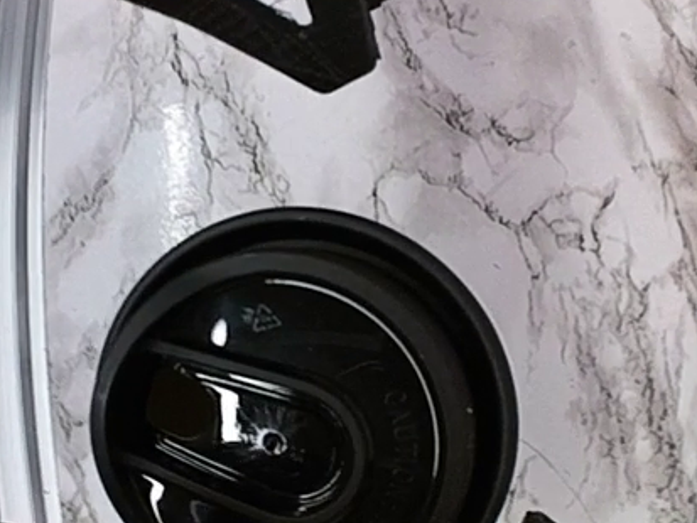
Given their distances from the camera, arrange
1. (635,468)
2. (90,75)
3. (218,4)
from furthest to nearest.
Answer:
(90,75), (635,468), (218,4)

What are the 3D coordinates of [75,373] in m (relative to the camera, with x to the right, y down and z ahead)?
(-0.119, 0.050, 0.233)

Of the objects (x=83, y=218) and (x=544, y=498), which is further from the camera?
(x=83, y=218)

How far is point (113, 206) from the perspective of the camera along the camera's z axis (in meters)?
0.242

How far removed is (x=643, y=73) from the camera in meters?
0.230

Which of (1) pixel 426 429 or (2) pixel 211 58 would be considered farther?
(2) pixel 211 58

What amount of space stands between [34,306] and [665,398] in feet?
0.915

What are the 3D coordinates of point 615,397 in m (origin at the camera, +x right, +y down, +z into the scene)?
(0.108, 0.053, 0.213)

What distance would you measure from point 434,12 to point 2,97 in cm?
22.2

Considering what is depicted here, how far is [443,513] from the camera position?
10.4cm

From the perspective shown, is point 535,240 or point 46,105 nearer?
point 535,240

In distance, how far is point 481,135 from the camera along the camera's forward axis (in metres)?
0.232

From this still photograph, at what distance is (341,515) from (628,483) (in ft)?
0.525

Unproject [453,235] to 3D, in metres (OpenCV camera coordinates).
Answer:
(0.041, -0.010, 0.227)

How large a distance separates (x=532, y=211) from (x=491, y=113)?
44mm

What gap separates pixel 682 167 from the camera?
0.223m

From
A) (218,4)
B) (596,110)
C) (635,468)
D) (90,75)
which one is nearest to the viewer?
(218,4)

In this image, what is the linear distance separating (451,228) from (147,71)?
15.4cm

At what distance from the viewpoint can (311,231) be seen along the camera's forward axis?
0.118m

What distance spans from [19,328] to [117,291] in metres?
0.057

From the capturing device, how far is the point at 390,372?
10.7 cm

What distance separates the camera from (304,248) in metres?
0.113

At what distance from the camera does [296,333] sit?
0.109 metres
